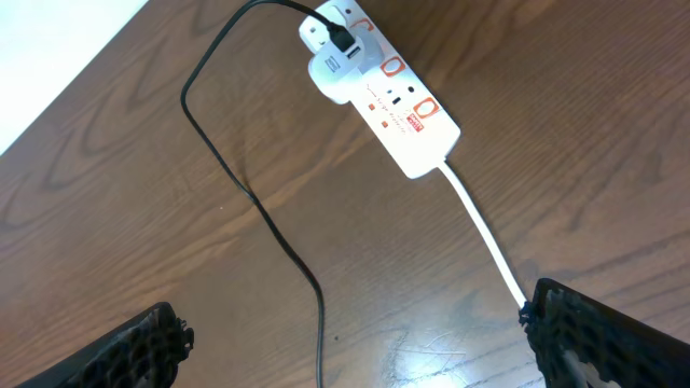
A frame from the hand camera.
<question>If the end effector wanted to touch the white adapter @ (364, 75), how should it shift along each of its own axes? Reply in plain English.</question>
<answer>The TCP reaches the white adapter @ (364, 75) after a tool-frame translation of 2.0 cm right, 3.5 cm up and 27.0 cm forward.</answer>
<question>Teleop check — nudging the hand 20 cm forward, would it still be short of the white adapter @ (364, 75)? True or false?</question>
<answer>True</answer>
